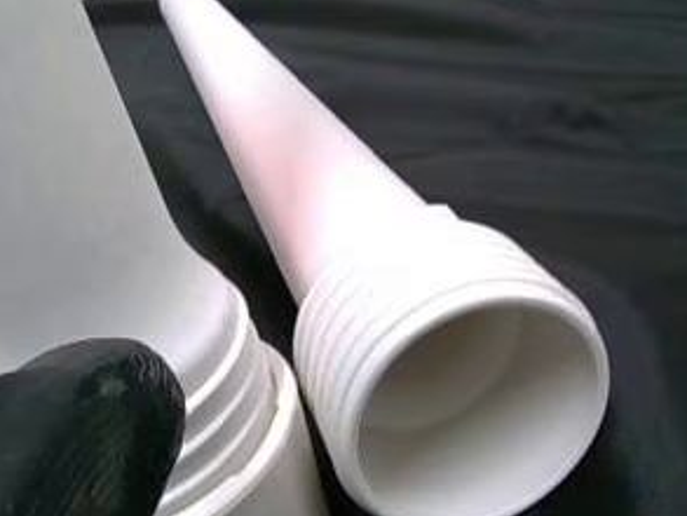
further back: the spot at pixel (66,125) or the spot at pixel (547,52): the spot at pixel (547,52)
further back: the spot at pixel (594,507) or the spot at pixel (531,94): the spot at pixel (531,94)
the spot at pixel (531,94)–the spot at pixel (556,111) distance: 1.7cm
